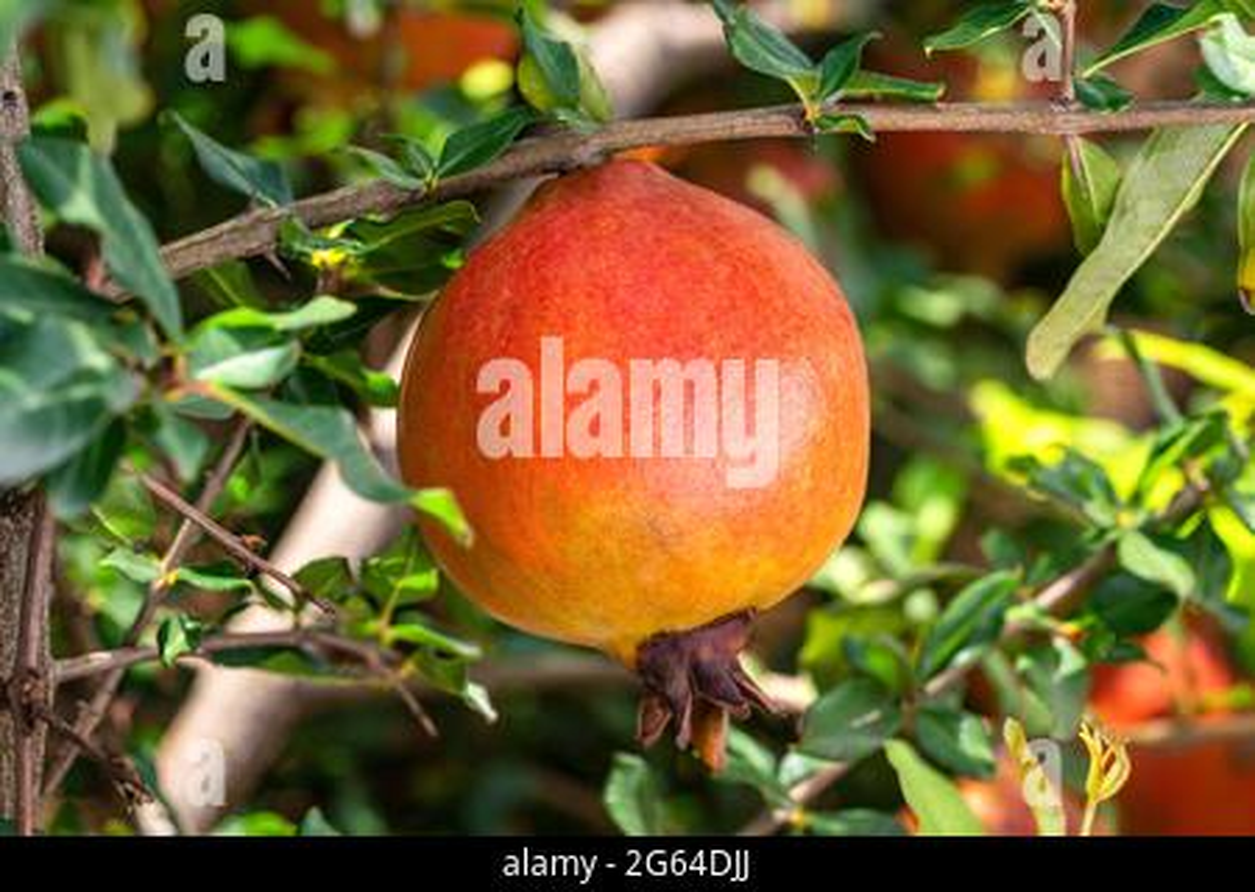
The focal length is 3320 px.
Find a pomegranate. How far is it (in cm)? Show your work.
Pixel: (640, 427)
Opposite edges: (601, 165), (712, 762)
Span in the image = √((712 - 601)² + (762 - 165)²) = 607 px
Actual span ≈ 10.1 cm
Distance = focal length × actual span / span in the image = 3320 × 10.1 / 607 = 55.2 cm
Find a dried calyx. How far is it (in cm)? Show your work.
Pixel: (698, 687)
Opposite edges: (676, 742), (726, 617)
Span in the image = √((726 - 676)² + (742 - 617)²) = 135 px
Actual span ≈ 2.3 cm
Distance = focal length × actual span / span in the image = 3320 × 2.3 / 135 = 56.6 cm
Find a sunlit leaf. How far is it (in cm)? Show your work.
Pixel: (1130, 235)
Opposite edges: (1030, 372), (1208, 126)
Span in the image = √((1208 - 1030)² + (372 - 126)²) = 304 px
Actual span ≈ 5.5 cm
Distance = focal length × actual span / span in the image = 3320 × 5.5 / 304 = 60.1 cm
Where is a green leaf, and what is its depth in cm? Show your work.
Pixel: (344, 452)
Opposite edges: (213, 386), (469, 528)
Span in the image = √((469 - 213)² + (528 - 386)²) = 293 px
Actual span ≈ 4.3 cm
Distance = focal length × actual span / span in the image = 3320 × 4.3 / 293 = 48.7 cm
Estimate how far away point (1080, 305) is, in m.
0.609
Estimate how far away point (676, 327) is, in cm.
54.4
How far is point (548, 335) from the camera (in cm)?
54.7
